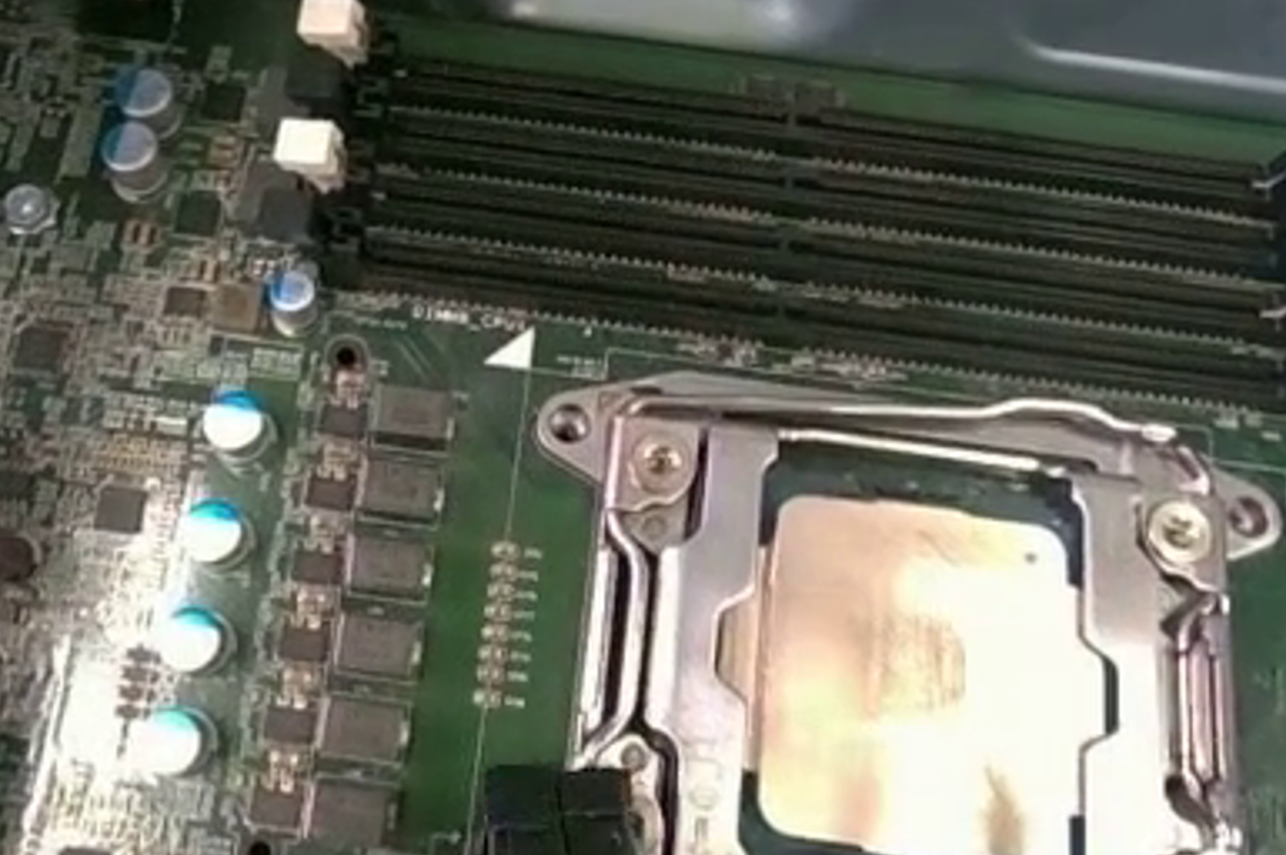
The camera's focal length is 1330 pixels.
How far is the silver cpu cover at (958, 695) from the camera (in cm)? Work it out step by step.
Real size: about 8.3 cm
Edge pixels: (581, 668), (1231, 715)
Size in pixels = sqrt((1231 - 581)^2 + (715 - 668)^2) = 652 px
Depth = focal length * real size / size in pixels = 1330 * 8.3 / 652 = 16.9 cm
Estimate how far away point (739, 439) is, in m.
0.179
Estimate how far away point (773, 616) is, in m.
0.169
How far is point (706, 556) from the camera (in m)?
0.173
